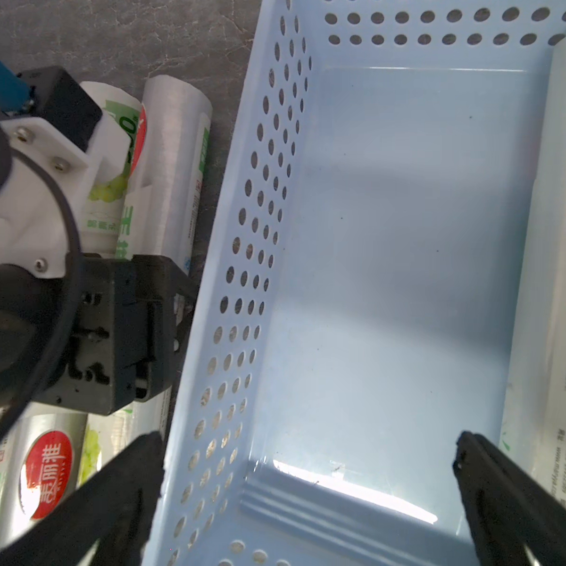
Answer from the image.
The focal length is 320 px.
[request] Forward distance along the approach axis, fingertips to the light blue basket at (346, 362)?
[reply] 10.2 cm more.
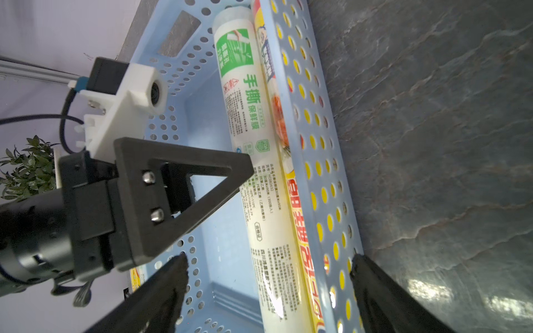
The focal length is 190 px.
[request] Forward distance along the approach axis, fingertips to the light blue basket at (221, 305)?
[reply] 9.1 cm more.
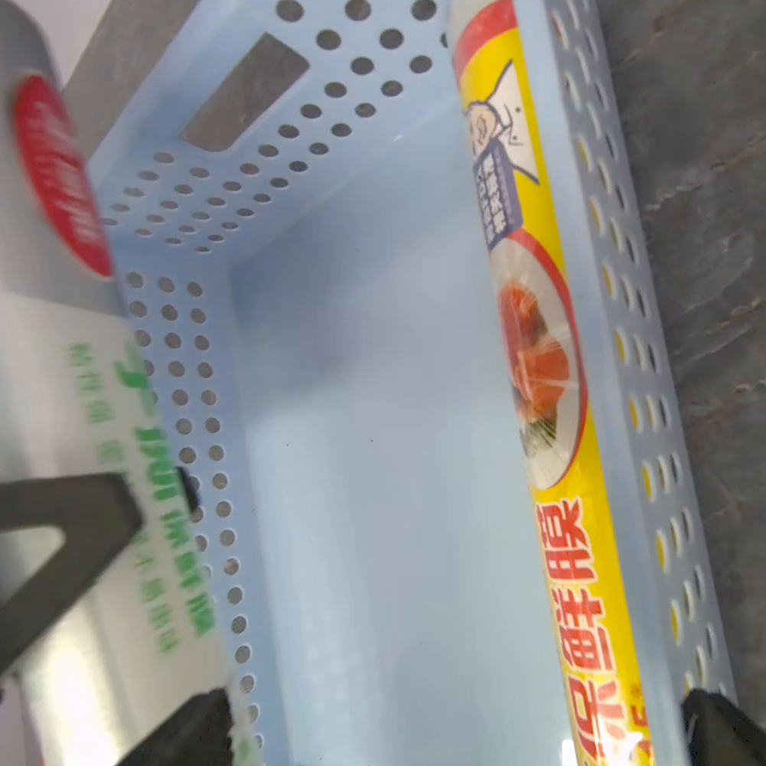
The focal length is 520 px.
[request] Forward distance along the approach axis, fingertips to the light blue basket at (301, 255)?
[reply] 20.9 cm more.
